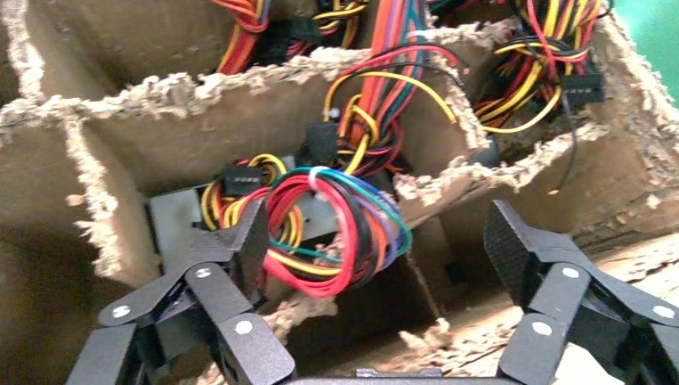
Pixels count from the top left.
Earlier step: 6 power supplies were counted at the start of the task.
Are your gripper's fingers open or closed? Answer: The gripper is open, with its two fingers apart.
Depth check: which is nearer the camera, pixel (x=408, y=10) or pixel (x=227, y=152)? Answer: pixel (x=408, y=10)
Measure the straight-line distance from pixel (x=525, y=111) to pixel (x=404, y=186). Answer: approx. 105 millimetres
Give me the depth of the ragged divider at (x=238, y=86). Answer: approx. 193 millimetres
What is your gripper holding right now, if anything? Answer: Nothing.
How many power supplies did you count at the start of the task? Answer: You counted 6 power supplies at the start of the task.
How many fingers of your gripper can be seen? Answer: Two gripper fingers can be seen.
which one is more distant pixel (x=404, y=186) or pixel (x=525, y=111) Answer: pixel (x=525, y=111)
